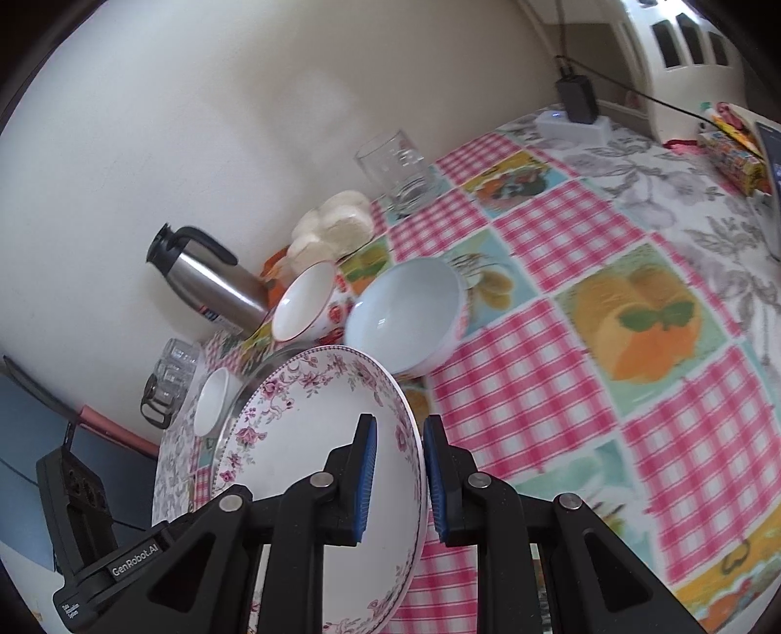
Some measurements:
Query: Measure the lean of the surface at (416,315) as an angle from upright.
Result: About 79°
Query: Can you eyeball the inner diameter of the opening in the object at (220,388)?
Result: About 10.7cm
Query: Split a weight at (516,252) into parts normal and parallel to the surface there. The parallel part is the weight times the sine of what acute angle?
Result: About 0°
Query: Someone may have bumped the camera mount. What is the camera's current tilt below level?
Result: About 40°
